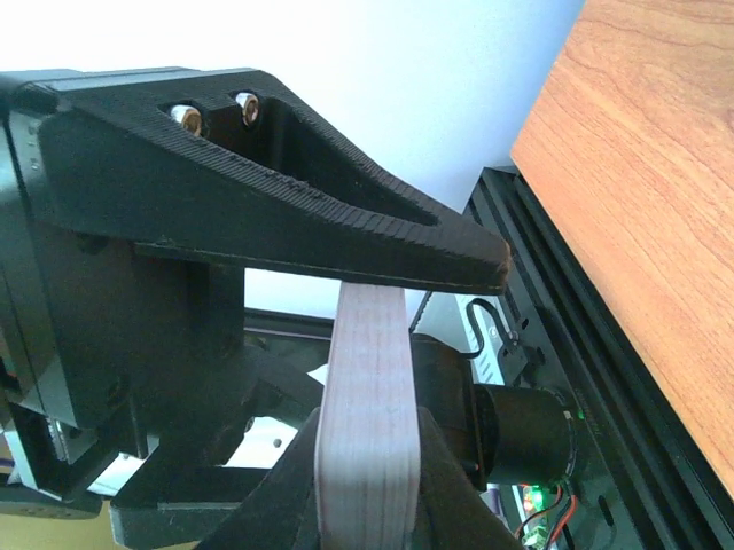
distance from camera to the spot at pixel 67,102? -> Roughly 6.0 cm.
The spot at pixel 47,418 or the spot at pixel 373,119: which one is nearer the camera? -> The spot at pixel 47,418.
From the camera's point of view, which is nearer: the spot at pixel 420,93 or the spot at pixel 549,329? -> The spot at pixel 549,329 is the nearer one.
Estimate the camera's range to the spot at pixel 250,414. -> 14.2 cm, roughly.
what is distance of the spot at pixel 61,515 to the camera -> I'd say 31.0 cm.
